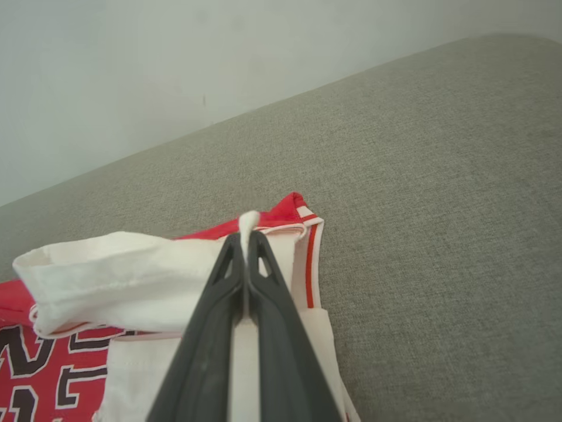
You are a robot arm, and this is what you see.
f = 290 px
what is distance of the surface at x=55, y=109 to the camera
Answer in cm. around 49.8 centimetres
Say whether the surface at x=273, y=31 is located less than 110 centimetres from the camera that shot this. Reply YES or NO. YES
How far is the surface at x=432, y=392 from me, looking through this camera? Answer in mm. around 130 millimetres
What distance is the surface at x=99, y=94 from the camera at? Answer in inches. around 19.2 inches
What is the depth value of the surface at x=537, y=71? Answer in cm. around 25.5 centimetres
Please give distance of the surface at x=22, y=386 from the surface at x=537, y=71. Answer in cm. around 47.8 centimetres
